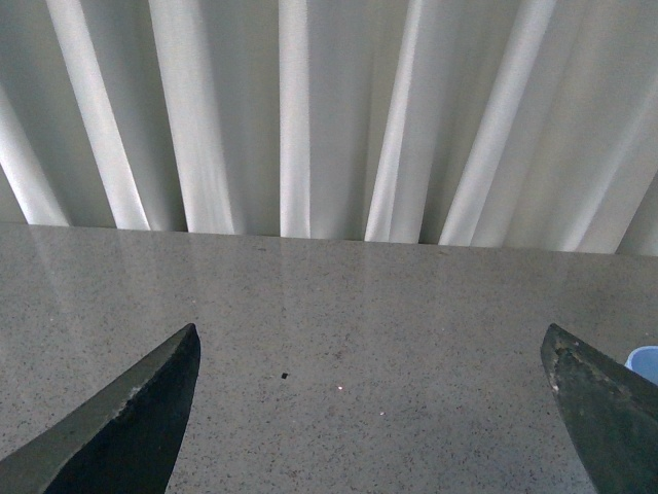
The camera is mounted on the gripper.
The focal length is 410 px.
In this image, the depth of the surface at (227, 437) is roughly 0.362 m.
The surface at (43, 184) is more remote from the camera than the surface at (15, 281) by 0.084 m.
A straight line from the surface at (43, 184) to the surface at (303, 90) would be 0.438 m long.
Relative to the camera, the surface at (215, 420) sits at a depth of 0.377 m.
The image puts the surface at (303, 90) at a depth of 0.521 m.
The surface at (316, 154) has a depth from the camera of 0.578 m.
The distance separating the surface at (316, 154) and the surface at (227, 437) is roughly 0.378 m.
